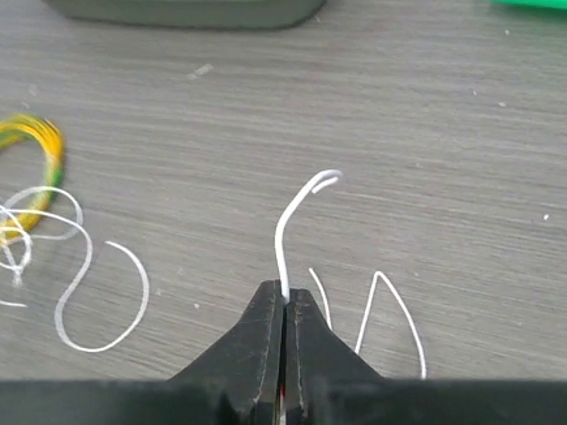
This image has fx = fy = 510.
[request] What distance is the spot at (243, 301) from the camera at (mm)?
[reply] Around 365 millimeters.
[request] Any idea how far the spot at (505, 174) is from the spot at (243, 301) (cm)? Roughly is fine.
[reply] My estimate is 20 centimeters.
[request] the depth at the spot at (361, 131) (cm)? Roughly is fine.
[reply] Maybe 39 centimeters.
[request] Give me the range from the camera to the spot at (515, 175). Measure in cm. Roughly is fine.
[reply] I'd say 34 centimeters.
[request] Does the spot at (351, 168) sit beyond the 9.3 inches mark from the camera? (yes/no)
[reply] Yes.
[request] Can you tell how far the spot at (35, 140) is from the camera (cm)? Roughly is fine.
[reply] The camera is 49 centimeters from the spot at (35, 140).
